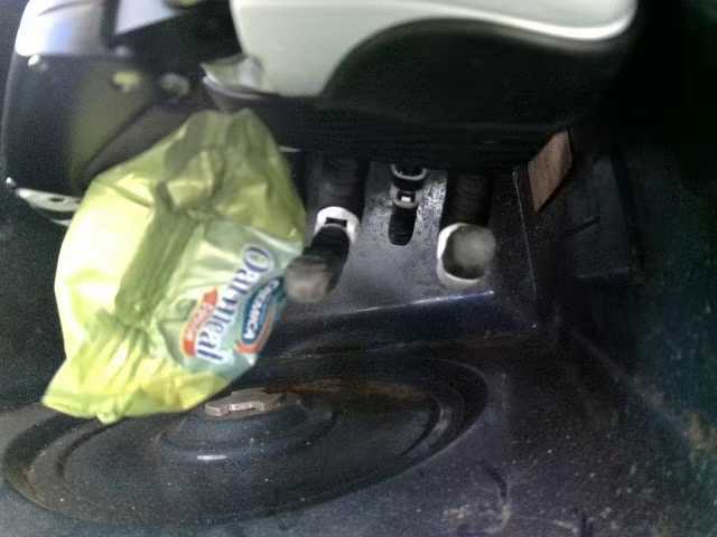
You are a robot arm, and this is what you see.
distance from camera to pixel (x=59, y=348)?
Somewhere near 23.6 cm.
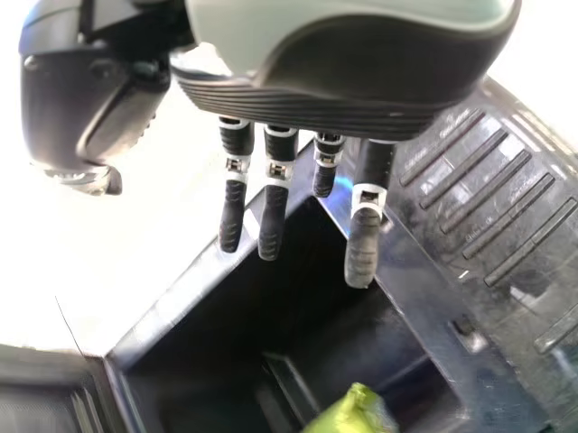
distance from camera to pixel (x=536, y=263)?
Somewhere near 13.6 cm.
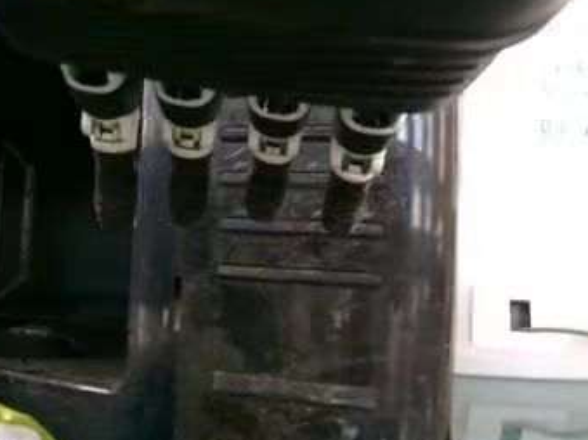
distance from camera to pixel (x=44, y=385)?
Somewhere near 28.0 cm.
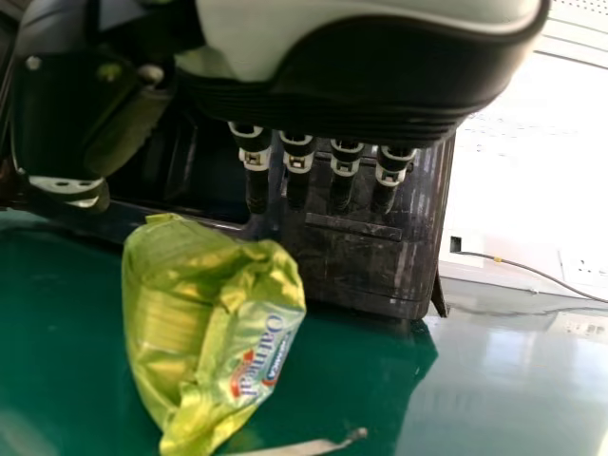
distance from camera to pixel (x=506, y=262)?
Somewhere near 66.4 cm.
